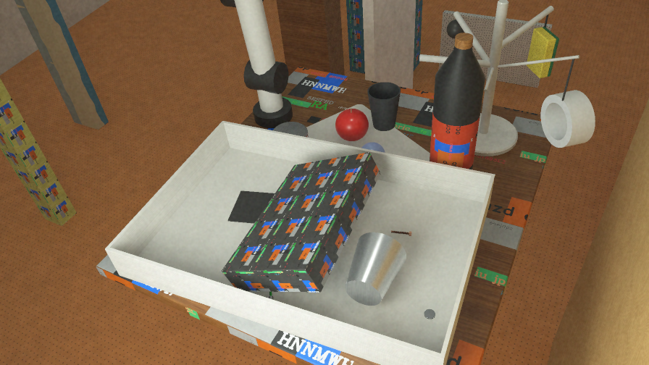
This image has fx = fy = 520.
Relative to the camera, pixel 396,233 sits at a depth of 98.9 cm.
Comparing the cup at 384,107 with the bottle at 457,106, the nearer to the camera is the bottle.
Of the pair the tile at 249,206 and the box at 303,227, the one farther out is the tile.
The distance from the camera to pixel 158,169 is 259.7 cm.
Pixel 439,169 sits 101.9 cm from the camera.
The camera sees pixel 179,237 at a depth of 102.8 cm.
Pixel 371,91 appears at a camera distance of 120.8 cm.
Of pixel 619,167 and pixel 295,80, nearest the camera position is pixel 295,80.
